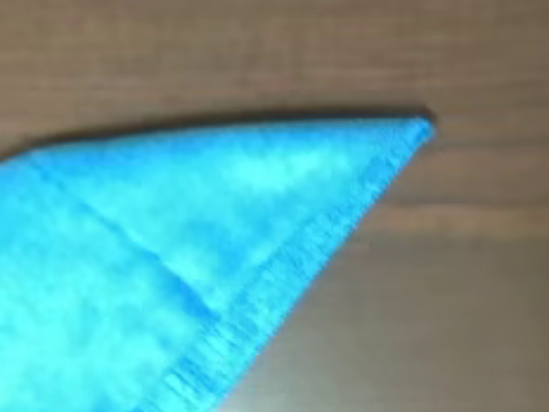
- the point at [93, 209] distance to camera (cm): 38
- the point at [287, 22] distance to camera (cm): 37
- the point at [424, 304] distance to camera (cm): 38
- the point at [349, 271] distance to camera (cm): 38
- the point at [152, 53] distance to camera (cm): 38
